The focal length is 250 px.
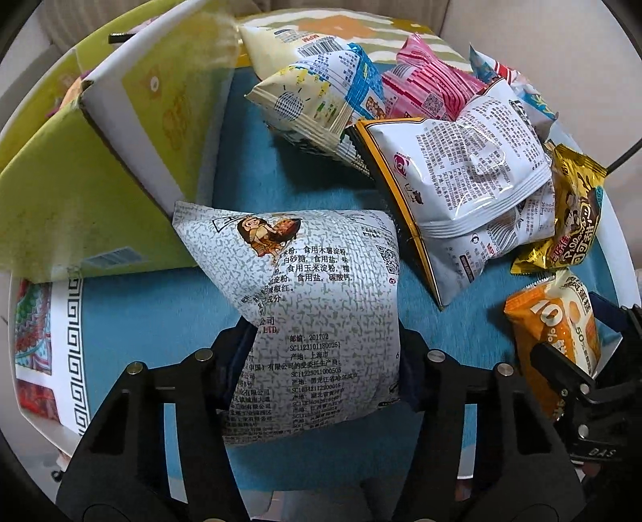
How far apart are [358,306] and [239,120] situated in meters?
0.22

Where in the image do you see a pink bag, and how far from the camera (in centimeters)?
(425, 84), 16.3 centimeters

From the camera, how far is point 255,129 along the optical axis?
0.682ft

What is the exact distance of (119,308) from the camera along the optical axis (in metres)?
0.14

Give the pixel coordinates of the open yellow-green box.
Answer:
(80, 188)

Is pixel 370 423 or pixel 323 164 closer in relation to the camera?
pixel 370 423

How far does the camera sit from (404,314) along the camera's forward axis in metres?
0.15

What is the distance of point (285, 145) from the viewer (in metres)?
0.20

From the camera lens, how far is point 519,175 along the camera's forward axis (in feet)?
0.32

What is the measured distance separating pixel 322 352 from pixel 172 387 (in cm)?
5.4

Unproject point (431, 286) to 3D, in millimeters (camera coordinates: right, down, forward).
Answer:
(71, 24, 148)

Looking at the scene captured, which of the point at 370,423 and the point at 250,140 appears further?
the point at 250,140

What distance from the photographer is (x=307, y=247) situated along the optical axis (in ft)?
0.30

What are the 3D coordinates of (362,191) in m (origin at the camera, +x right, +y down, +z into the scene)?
(0.031, -0.043, 0.183)

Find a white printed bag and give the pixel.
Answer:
[458, 169]

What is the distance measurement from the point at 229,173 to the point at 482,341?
0.782 feet

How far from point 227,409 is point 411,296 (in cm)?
13.2

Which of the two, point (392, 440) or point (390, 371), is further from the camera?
point (392, 440)

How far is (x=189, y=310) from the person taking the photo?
0.15 meters

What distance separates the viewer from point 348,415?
84 millimetres

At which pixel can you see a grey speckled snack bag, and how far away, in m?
[309,304], 0.083 m
